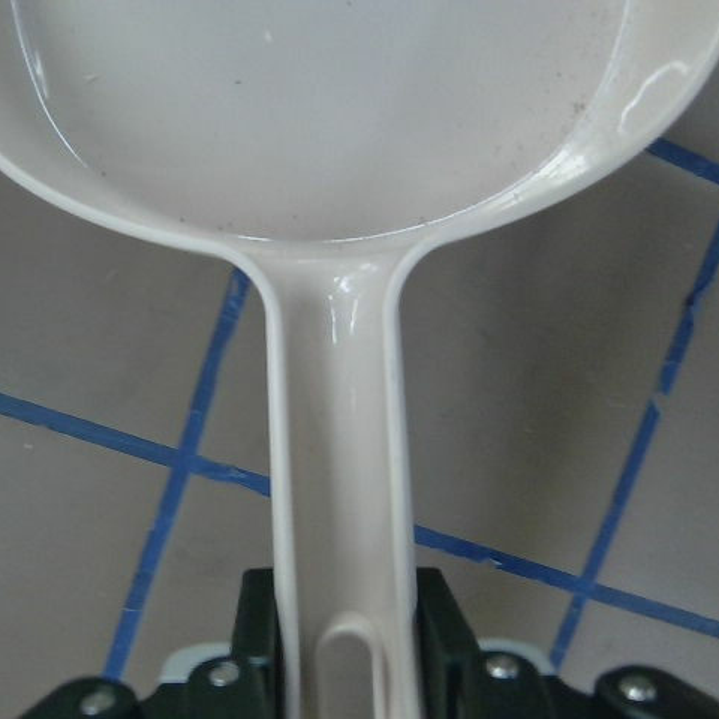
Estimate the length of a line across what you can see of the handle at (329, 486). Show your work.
Physical size ≈ 2.8 cm
Endpoints: (272, 489), (407, 484)
Size in pixels = √((407 - 272)² + (489 - 484)²) = 135 px
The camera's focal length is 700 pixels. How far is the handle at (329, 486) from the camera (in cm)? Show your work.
Depth = focal length · physical size / size in pixels = 700 · 2.8 / 135 = 14.5 cm
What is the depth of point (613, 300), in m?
0.371
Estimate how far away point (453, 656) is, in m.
0.119
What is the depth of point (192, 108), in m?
0.212
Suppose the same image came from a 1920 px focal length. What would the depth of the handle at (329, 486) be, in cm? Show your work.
Depth = focal length · physical size / size in pixels = 1920 · 2.8 / 135 = 39.8 cm
